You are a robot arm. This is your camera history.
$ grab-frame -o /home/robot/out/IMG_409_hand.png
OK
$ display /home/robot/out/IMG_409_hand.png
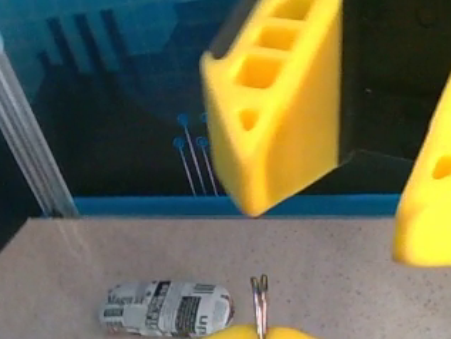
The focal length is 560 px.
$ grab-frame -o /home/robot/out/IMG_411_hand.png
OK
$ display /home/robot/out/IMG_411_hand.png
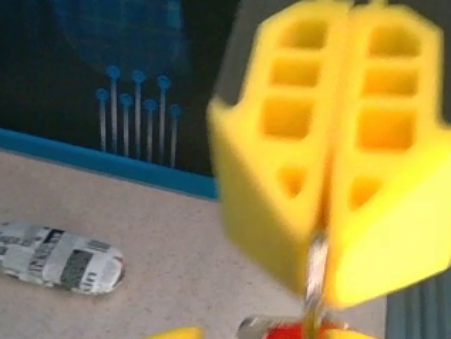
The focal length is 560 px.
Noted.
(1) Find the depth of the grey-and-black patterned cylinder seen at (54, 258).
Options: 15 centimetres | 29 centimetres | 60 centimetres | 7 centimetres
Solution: 60 centimetres
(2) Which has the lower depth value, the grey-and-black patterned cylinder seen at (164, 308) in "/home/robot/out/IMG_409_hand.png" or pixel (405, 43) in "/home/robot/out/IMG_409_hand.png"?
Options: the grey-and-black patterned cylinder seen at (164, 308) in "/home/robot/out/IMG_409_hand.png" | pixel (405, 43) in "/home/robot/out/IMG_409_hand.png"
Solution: pixel (405, 43) in "/home/robot/out/IMG_409_hand.png"
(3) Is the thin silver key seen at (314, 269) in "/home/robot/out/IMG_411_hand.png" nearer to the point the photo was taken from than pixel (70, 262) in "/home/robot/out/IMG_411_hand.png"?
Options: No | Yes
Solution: Yes
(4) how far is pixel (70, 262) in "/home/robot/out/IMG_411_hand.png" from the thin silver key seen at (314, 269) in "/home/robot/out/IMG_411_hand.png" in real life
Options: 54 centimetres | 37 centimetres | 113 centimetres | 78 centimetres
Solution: 54 centimetres
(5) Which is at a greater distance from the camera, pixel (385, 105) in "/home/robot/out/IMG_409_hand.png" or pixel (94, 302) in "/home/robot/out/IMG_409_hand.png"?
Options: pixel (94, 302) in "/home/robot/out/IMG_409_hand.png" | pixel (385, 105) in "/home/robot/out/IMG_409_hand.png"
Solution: pixel (94, 302) in "/home/robot/out/IMG_409_hand.png"
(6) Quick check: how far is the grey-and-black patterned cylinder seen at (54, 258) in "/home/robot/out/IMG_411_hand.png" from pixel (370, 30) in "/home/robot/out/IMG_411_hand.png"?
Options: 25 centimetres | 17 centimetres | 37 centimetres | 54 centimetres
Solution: 54 centimetres
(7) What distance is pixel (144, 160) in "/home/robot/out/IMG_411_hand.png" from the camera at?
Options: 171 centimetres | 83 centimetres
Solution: 83 centimetres
